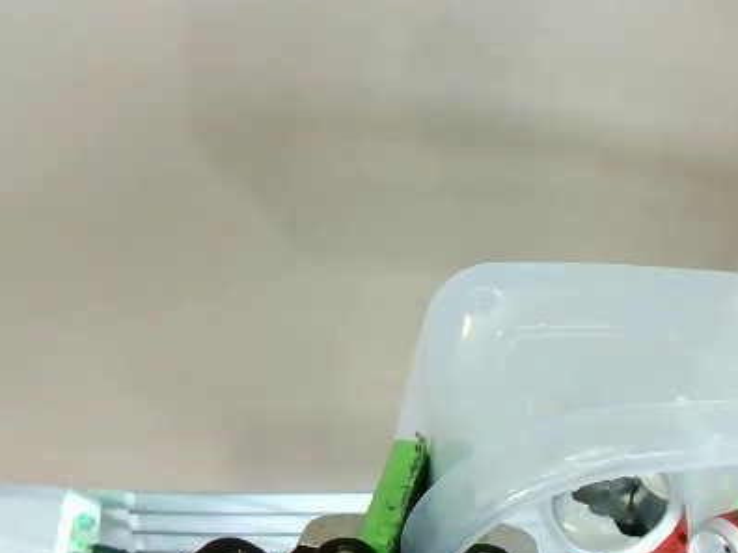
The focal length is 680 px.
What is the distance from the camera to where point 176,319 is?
1.161 feet

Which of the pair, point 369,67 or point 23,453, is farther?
point 23,453

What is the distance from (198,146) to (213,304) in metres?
0.09

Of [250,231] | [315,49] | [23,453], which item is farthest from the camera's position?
[23,453]

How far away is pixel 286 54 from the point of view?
300 millimetres

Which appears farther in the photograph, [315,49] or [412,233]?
[412,233]

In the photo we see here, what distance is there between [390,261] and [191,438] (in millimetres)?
163

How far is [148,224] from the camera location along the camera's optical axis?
1.075ft

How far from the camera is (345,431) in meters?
0.40

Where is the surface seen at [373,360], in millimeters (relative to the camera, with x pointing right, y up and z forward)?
(3, -47, 382)

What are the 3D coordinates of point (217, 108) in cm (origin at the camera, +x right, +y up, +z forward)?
(-7.1, 7.9, 30.7)

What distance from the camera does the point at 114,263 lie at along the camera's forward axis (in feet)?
1.10

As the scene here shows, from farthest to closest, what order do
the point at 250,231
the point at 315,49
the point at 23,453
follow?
1. the point at 23,453
2. the point at 250,231
3. the point at 315,49

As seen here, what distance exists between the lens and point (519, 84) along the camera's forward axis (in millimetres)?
320

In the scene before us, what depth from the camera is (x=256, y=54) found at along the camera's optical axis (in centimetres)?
29.8

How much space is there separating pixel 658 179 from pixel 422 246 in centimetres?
14.0

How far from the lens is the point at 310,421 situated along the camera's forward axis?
397mm

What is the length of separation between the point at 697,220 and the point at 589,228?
7.3cm

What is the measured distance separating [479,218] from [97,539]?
482 mm

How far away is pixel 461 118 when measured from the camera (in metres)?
0.33

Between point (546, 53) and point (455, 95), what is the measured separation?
5.1 centimetres

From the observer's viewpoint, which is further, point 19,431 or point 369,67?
point 19,431

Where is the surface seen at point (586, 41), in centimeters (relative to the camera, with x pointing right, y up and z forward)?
(10.7, 11.9, 31.3)
